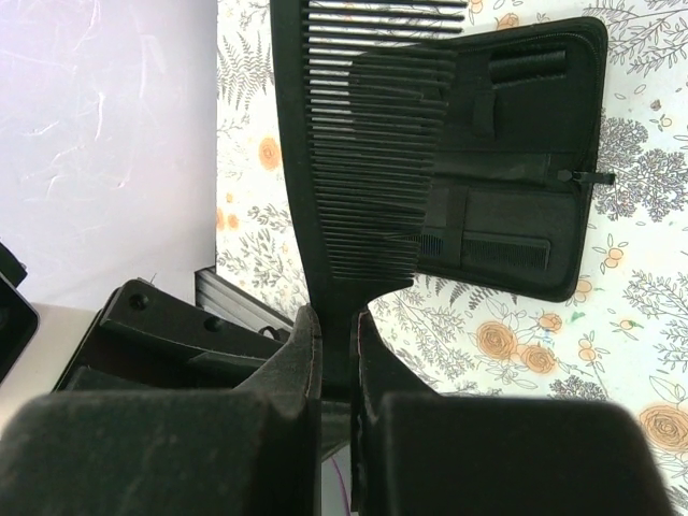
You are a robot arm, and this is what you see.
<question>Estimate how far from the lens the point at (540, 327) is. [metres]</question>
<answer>0.380 metres</answer>
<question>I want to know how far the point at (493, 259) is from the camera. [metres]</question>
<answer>0.379 metres</answer>
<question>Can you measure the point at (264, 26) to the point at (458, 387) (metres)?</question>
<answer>0.480 metres</answer>
